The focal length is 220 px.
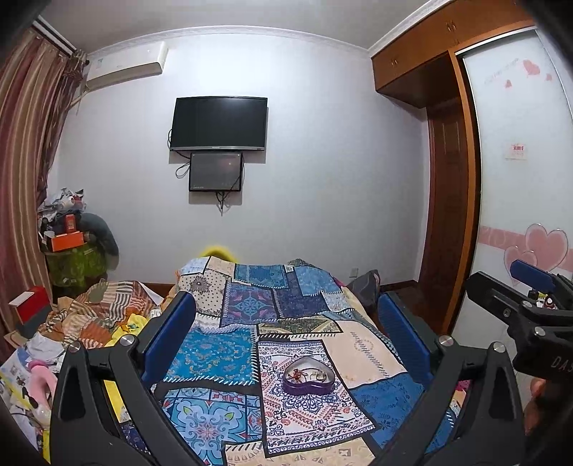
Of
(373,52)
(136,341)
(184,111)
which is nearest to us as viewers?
(136,341)

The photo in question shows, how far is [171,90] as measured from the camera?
1363 mm

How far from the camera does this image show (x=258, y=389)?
1.148 ft

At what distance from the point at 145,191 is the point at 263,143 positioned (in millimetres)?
1008

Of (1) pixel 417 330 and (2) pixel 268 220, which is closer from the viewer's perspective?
(1) pixel 417 330

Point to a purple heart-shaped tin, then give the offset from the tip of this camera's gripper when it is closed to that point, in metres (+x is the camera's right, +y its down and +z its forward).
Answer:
(308, 378), offset (0.041, 0.252, 0.228)

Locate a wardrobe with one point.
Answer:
[518,180]

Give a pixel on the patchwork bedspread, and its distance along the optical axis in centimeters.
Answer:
(221, 351), 45.7 centimeters

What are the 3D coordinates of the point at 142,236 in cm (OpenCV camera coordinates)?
(-116.8, 4.5, 150.4)

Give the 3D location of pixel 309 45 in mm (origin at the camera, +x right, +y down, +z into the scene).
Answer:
(216, -1765, 1531)

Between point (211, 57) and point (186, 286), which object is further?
point (211, 57)

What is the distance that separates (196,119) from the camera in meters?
1.396

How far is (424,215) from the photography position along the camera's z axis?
2059 millimetres

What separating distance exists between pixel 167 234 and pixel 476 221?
6.995 feet

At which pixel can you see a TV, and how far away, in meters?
[218, 123], 1.441 meters

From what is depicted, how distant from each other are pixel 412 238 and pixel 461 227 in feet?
2.029

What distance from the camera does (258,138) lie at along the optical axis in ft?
5.026

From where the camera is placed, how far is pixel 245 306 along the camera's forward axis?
77.7 centimetres

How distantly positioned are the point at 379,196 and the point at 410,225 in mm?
526

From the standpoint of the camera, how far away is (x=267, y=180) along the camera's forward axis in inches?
65.76

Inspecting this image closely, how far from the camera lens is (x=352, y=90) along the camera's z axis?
1.694 metres
